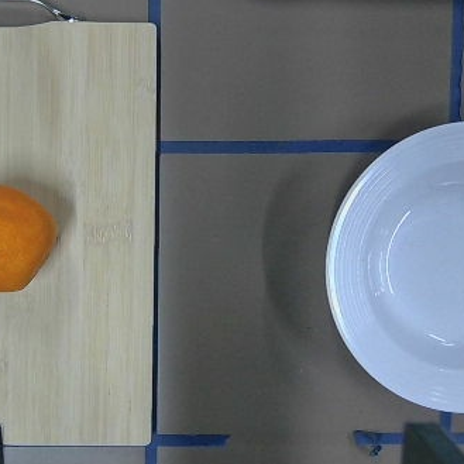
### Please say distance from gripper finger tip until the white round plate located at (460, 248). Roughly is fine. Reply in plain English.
17 inches, roughly.

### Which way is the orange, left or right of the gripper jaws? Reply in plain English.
Hmm, left.

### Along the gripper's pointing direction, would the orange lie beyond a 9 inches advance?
Yes.

